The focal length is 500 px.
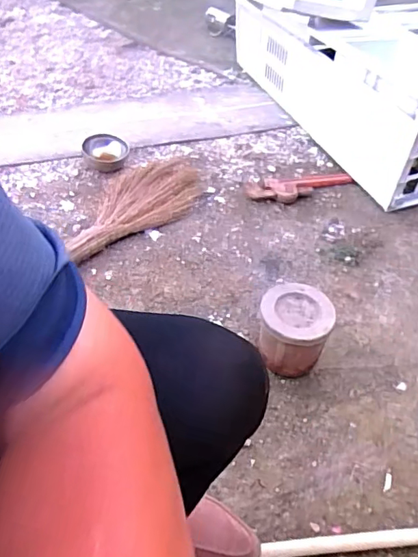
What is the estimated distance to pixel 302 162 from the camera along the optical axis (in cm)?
143.0

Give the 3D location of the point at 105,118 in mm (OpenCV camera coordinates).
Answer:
(-336, -524, 1579)

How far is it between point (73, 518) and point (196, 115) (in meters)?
1.525

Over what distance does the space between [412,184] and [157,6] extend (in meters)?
1.531

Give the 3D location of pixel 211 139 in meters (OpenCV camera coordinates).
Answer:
(0.005, -0.419, 1.496)

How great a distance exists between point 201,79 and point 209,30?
424 mm

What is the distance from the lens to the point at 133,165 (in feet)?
4.756

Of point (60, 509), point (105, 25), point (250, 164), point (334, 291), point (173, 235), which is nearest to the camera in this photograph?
point (60, 509)

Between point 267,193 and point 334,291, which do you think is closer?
point 334,291

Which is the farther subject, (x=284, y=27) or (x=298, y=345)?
(x=284, y=27)

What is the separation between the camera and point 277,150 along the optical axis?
4.784 feet

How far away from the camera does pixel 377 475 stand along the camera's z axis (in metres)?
0.847

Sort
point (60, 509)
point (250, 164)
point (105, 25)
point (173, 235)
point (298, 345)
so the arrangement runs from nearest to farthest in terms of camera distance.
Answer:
point (60, 509), point (298, 345), point (173, 235), point (250, 164), point (105, 25)

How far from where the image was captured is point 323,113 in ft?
4.812

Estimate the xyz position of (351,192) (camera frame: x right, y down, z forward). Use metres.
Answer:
(0.367, -0.226, 1.339)

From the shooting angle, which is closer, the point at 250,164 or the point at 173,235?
the point at 173,235

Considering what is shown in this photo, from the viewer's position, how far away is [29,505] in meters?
0.196

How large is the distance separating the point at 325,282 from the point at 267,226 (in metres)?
0.215

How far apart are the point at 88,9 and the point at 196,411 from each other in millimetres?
2325

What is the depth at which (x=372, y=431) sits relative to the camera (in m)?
0.897

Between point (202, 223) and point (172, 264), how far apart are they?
160 mm

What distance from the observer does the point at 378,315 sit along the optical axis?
1.064 m

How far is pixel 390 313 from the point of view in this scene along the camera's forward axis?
3.498ft
